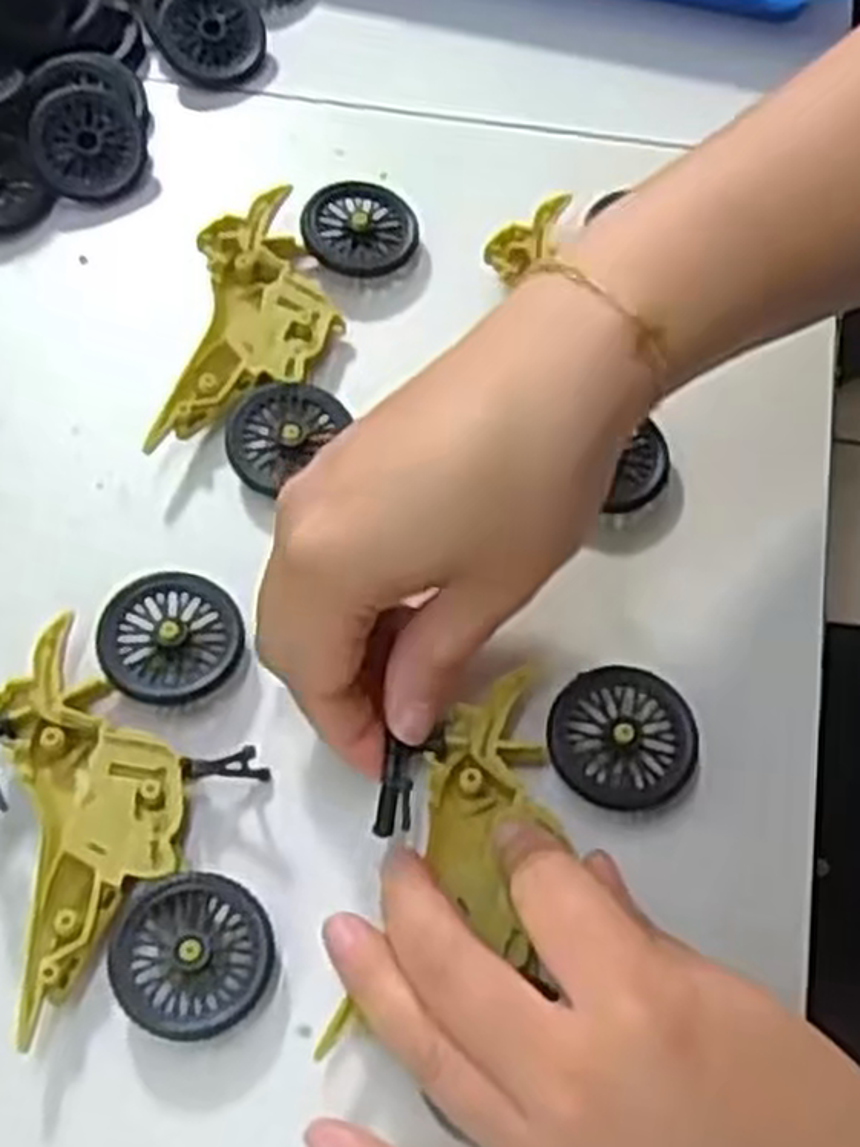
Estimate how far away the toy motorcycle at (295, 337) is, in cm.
38.3
